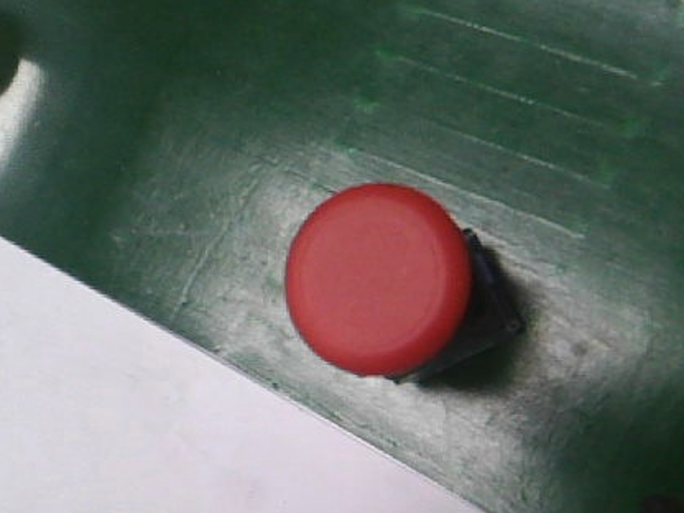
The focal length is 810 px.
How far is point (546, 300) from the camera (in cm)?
22.3
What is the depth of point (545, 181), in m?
0.225
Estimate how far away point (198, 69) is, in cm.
25.9
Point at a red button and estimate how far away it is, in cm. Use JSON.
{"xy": [377, 273], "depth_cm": 15.2}
